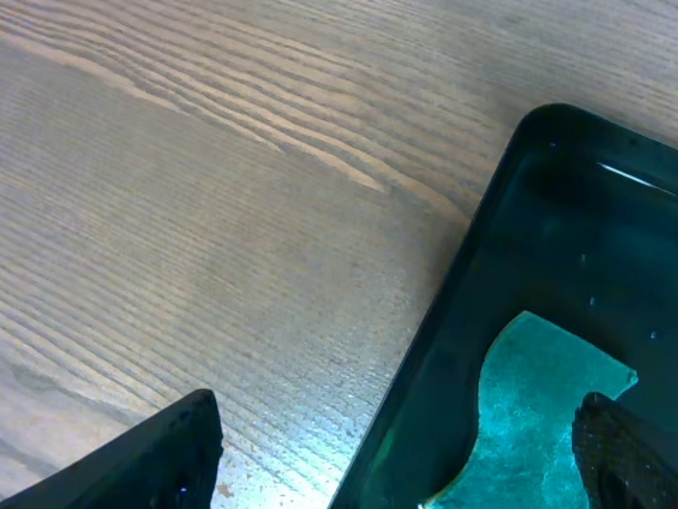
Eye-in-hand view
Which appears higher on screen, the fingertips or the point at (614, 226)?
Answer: the point at (614, 226)
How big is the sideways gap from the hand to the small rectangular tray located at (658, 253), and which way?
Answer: 15.5 centimetres to the right
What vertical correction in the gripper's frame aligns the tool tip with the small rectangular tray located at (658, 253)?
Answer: 4.6 centimetres down
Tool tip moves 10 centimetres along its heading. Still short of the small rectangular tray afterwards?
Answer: yes
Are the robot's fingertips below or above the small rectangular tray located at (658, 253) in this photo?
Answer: below
